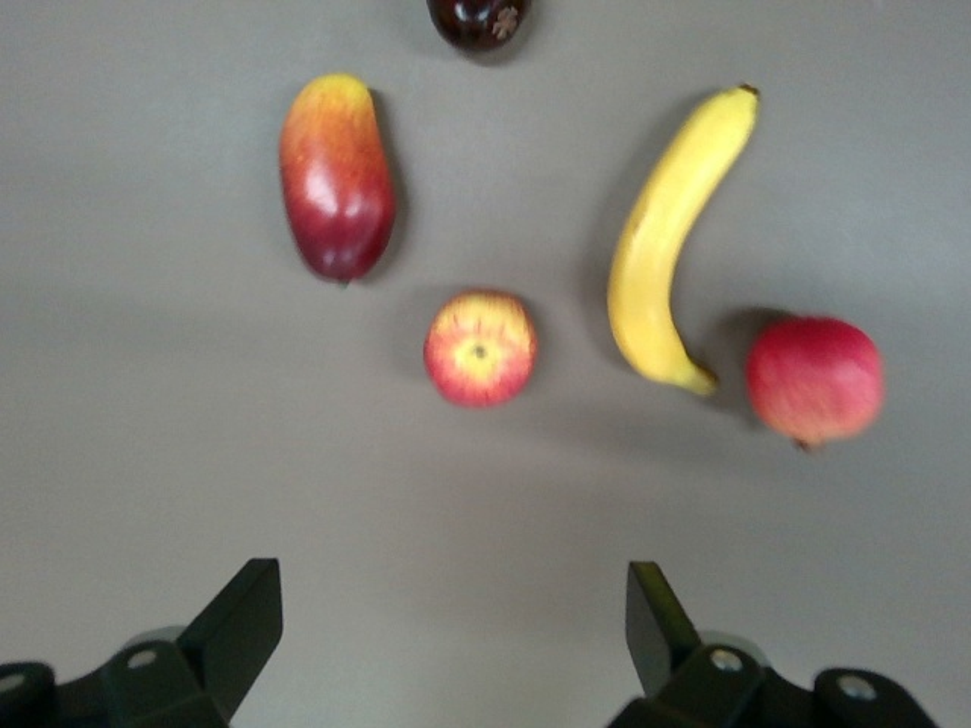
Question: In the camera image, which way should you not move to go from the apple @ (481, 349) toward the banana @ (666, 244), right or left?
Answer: left

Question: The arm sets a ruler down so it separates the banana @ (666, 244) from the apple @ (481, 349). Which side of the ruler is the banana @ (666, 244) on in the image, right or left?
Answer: right

